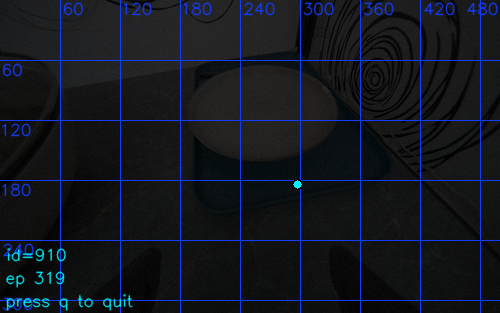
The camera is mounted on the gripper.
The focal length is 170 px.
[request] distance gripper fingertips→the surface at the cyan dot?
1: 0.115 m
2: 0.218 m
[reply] 1
